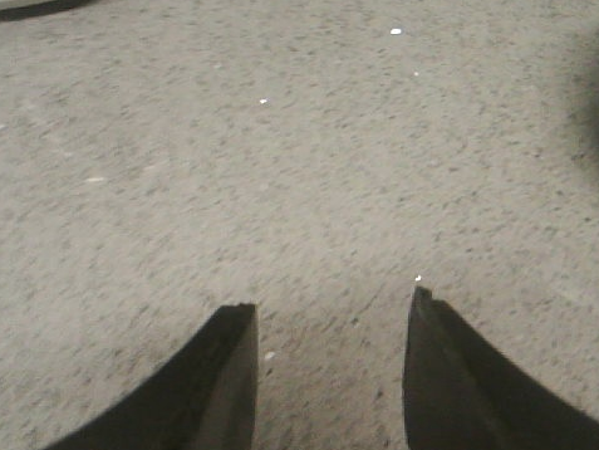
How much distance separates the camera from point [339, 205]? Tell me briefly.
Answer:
The camera's distance to point [339, 205] comes out to 30 centimeters.
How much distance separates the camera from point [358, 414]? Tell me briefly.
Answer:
The camera's distance to point [358, 414] comes out to 26 centimeters.
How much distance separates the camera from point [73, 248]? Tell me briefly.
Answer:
The camera's distance to point [73, 248] comes out to 29 centimeters.
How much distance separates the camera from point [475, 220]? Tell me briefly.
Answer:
The camera's distance to point [475, 220] comes out to 29 centimeters.
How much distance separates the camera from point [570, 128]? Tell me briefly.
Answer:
The camera's distance to point [570, 128] comes out to 31 centimeters.
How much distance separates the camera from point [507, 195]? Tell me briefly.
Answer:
The camera's distance to point [507, 195] comes out to 30 centimeters.
